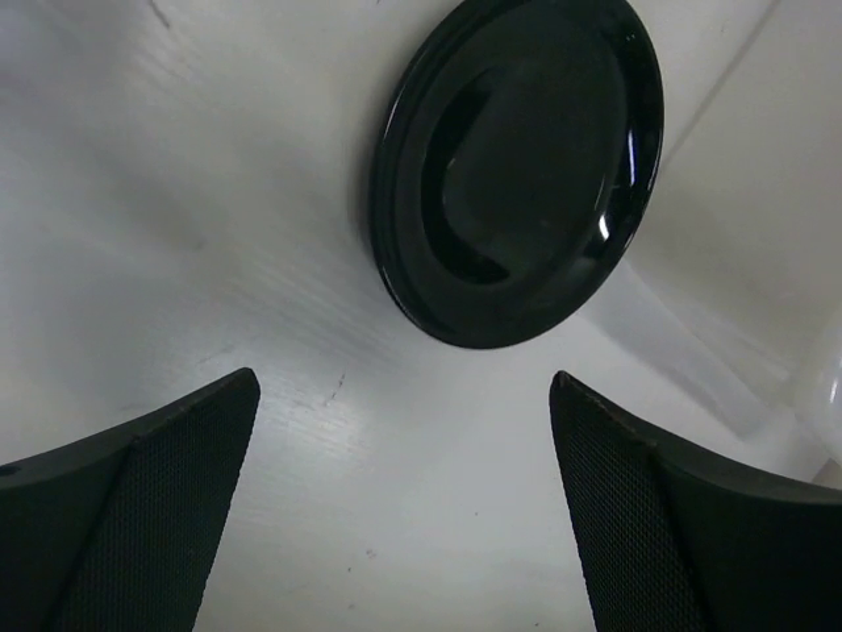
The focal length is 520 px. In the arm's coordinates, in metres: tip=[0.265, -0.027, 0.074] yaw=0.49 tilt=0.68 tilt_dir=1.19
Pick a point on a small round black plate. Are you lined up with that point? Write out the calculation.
Small round black plate: at (520, 171)
Spot straight below the gripper: (318, 300)
Error right in the picture: about 0.085 m
Error up in the picture: about 0.042 m
Picture right, in the arm's axes = (cos(yaw), sin(yaw)) = (cos(0.49), sin(0.49)) = (0.882, 0.471)
Picture up, in the arm's axes = (-sin(yaw), cos(yaw)) = (-0.471, 0.882)
Move = error right * picture right + error up * picture up = 0.085 * (0.882, 0.471) + 0.042 * (-0.471, 0.882) = (0.055, 0.077) m
Target = tip + move = (0.265, -0.027) + (0.055, 0.077) = (0.320, 0.050) m
Length of the move = sqrt(0.055^2 + 0.077^2) = 0.095 m
Lined up (within 0.02 m)? 0.095 >= 0.02, so no
